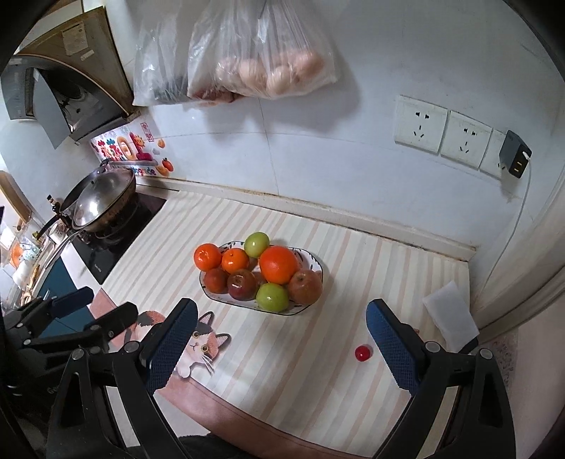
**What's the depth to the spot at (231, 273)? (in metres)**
Looks like 0.461 metres.

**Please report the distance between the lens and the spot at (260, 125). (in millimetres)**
I'd say 426 millimetres.

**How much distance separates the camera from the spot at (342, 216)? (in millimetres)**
Its depth is about 521 millimetres.

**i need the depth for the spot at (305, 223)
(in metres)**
Roughly 0.568 metres from the viewpoint.

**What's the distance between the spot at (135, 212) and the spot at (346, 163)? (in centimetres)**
roughly 70.5 centimetres

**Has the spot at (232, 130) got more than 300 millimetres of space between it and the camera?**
yes

